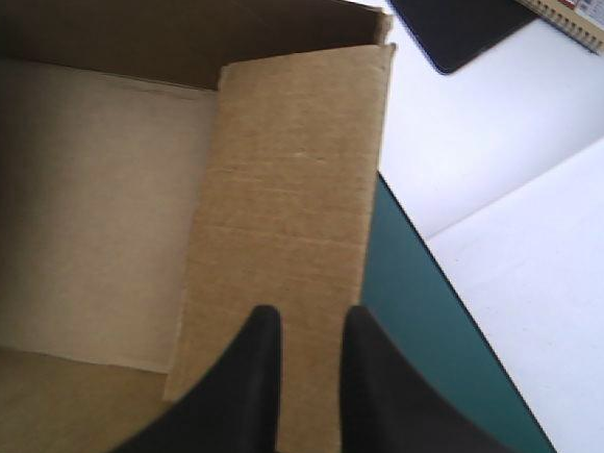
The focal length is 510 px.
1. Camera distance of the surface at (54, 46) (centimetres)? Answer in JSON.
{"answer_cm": 29.6}
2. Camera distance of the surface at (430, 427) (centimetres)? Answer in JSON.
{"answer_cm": 7.4}
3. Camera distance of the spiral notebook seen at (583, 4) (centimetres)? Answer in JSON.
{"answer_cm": 48.5}
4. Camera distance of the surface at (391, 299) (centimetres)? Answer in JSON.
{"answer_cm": 32.1}
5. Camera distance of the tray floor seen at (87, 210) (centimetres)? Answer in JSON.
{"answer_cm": 31.5}
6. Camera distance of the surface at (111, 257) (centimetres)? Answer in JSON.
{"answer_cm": 31.3}
